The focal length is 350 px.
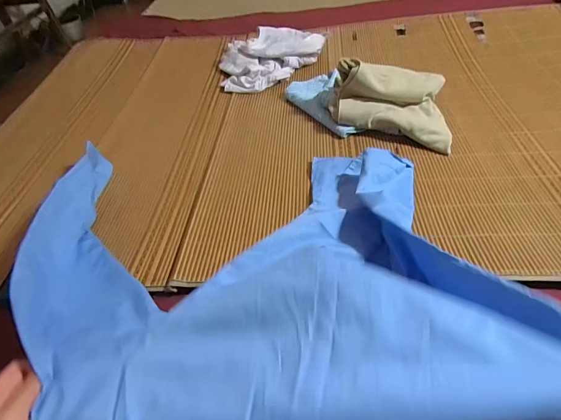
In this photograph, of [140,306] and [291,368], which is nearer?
[291,368]

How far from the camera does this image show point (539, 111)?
0.751 m

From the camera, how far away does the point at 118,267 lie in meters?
0.540

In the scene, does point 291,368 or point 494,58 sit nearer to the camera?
point 291,368

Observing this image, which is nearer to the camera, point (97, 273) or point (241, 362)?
point (241, 362)

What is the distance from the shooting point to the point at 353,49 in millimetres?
1038

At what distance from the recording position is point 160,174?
0.696m

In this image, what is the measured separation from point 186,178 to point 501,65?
85.1 centimetres

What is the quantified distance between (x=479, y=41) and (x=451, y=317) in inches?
38.54

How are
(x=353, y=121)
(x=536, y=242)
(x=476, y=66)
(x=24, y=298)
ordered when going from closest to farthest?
(x=24, y=298) → (x=536, y=242) → (x=353, y=121) → (x=476, y=66)

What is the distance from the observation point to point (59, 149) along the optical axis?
785 millimetres

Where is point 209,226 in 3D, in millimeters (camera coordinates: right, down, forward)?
(-120, 27, 595)

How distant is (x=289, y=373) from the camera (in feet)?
1.056

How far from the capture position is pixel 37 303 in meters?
0.433

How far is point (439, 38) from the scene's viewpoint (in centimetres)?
101.6

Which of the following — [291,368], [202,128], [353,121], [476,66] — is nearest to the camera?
[291,368]

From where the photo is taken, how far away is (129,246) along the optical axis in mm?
572

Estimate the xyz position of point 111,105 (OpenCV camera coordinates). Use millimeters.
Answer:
(-434, -271, 909)

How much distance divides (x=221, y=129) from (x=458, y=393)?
0.673 metres

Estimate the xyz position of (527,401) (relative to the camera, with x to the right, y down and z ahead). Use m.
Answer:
(0.205, 0.159, 0.286)

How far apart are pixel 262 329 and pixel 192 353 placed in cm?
7.4

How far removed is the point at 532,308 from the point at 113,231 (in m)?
0.598

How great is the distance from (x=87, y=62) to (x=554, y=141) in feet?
4.003
